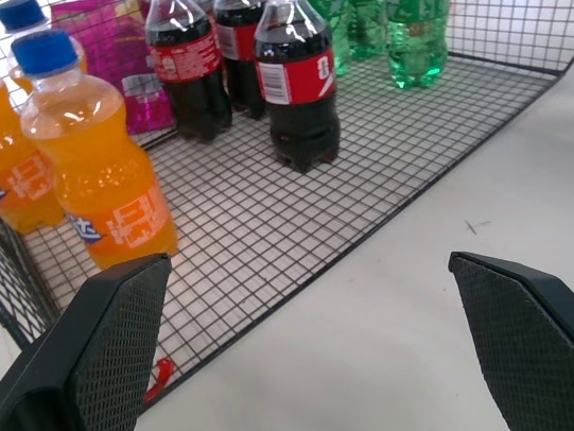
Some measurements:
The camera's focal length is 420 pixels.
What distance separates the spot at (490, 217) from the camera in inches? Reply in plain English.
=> The spot at (490, 217) is at a depth of 11.2 inches.
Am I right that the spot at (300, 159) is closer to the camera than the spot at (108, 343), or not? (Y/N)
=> N
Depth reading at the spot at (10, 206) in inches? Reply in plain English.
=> The distance between the lens and the spot at (10, 206) is 12.6 inches.
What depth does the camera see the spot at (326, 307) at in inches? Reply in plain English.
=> From the viewpoint of this photo, the spot at (326, 307) is 9.7 inches away.
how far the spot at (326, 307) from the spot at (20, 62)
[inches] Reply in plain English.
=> As the crow flies, the spot at (326, 307) to the spot at (20, 62) is 8.2 inches.
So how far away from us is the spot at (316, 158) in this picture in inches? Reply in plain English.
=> The z-distance from the camera to the spot at (316, 158) is 13.8 inches.
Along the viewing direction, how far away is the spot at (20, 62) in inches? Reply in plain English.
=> From the viewpoint of this photo, the spot at (20, 62) is 8.0 inches away.
